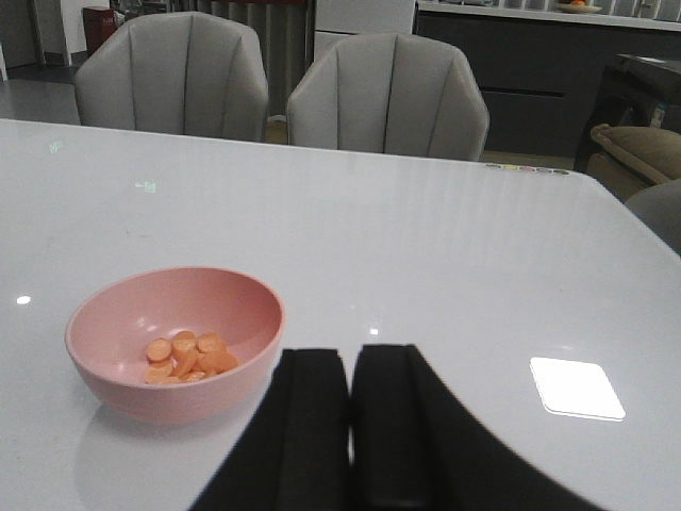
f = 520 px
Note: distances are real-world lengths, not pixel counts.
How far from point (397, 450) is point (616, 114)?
I get 2.16m.
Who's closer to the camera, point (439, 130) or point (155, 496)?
Going with point (155, 496).
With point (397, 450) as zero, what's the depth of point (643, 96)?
The gap is 1.71m.
